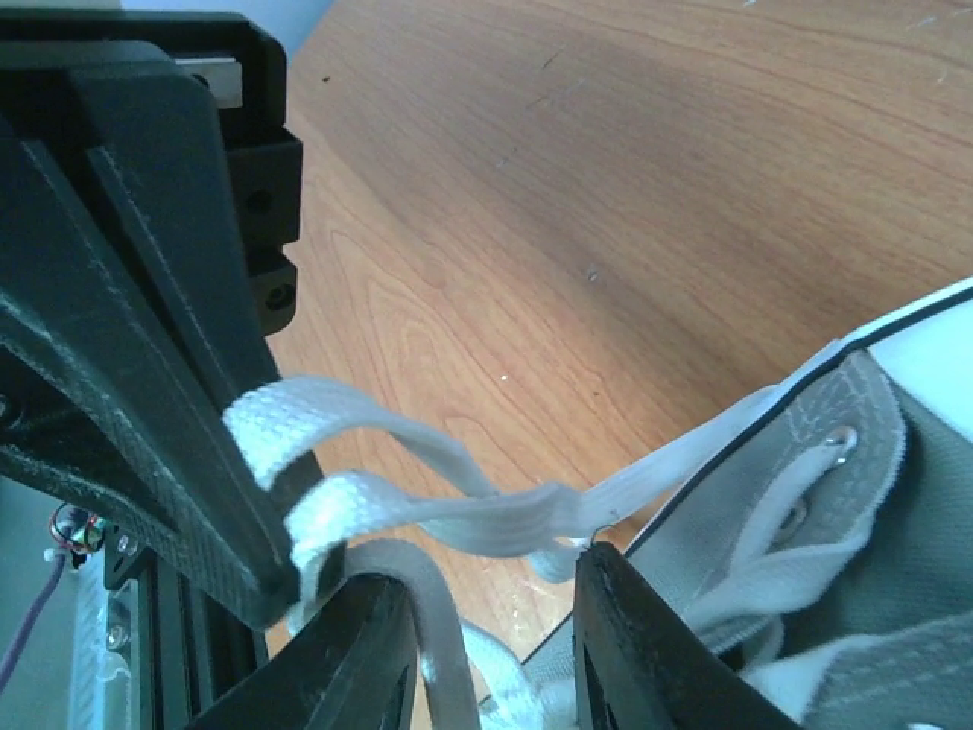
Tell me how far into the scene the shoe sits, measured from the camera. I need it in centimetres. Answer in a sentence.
The depth at the shoe is 9.9 centimetres.
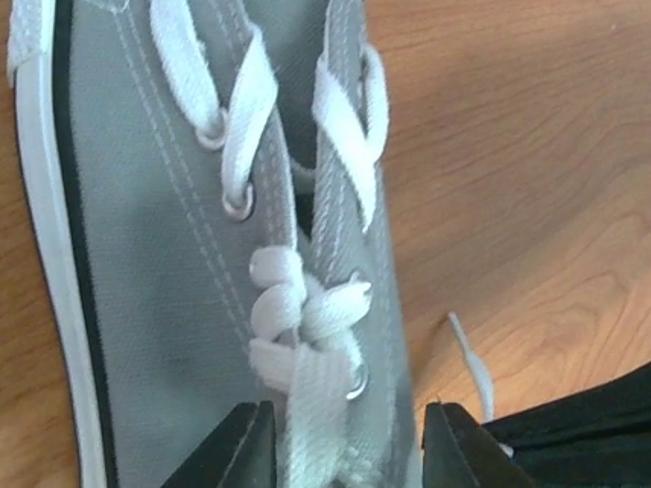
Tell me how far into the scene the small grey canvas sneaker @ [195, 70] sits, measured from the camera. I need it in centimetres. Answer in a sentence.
The depth at the small grey canvas sneaker is 12.7 centimetres.
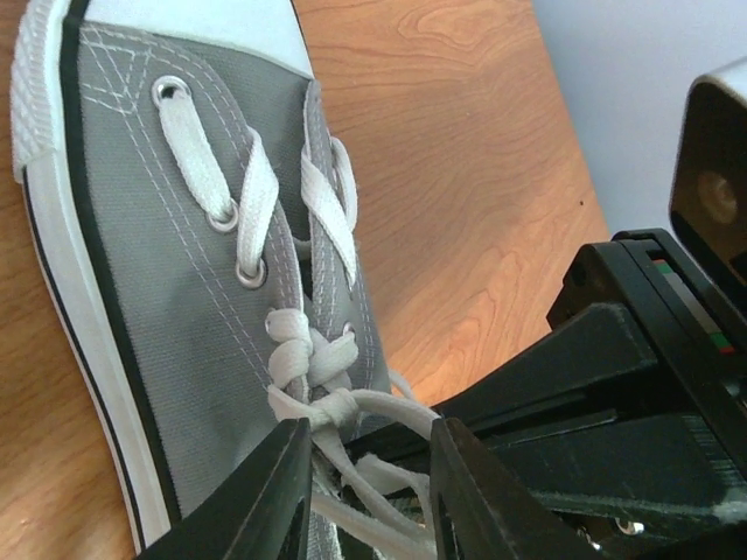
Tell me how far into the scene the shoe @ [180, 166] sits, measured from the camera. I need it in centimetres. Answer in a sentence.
The depth at the shoe is 11.4 centimetres.
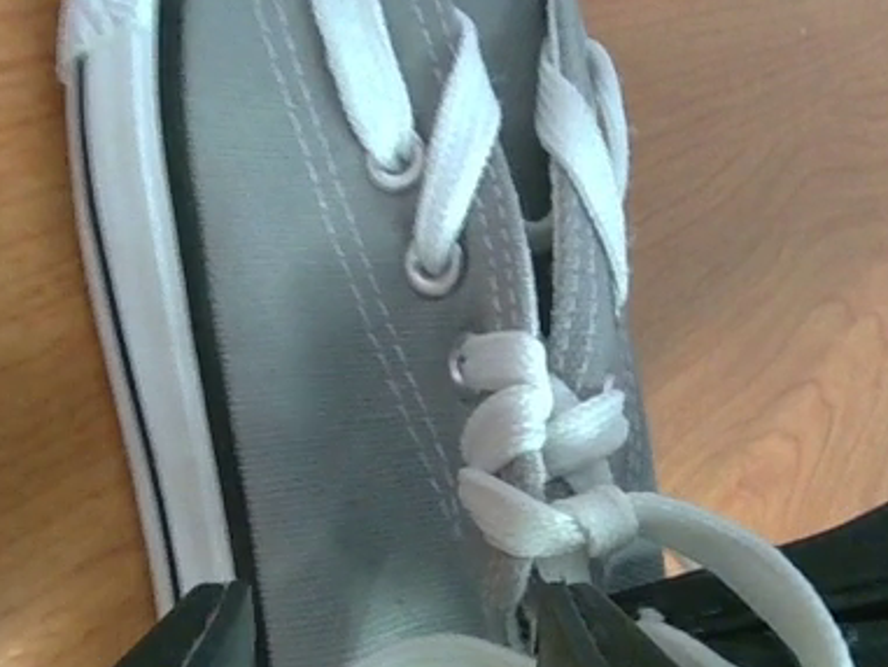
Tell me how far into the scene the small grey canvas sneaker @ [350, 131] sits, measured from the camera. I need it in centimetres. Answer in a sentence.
The depth at the small grey canvas sneaker is 13.6 centimetres.
